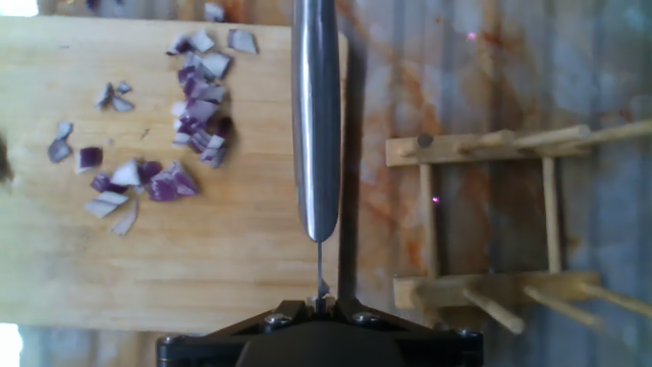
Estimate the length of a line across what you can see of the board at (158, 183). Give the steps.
Actual size ≈ 23.5 cm
Edges: (158, 21), (158, 330)
Size in pixels = 330 - 21 = 309 px
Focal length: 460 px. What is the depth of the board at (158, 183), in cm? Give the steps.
Distance = focal length × actual size / size in pixels = 460 × 23.5 / 309 = 35.0 cm
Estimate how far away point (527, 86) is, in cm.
36.6
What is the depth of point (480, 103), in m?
0.367
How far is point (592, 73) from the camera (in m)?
0.366
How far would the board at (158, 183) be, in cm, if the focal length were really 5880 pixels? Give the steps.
Distance = focal length × actual size / size in pixels = 5880 × 23.5 / 309 = 447.2 cm
